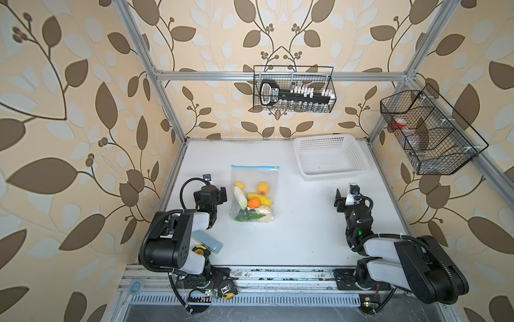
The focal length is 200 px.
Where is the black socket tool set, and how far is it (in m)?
(271, 94), 0.856 m
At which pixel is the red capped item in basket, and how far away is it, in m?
(401, 123), 0.820 m
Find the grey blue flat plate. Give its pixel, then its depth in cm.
(203, 238), 85.4 cm
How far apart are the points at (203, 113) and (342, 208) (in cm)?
86.8
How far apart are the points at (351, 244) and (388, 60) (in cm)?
81.7
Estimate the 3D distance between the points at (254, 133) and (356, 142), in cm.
59.1
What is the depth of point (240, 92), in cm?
101.9
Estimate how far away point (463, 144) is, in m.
0.653
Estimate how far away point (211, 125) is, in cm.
118.3
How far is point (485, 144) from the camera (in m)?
0.588
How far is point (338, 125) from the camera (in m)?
1.188
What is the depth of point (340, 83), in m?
0.979
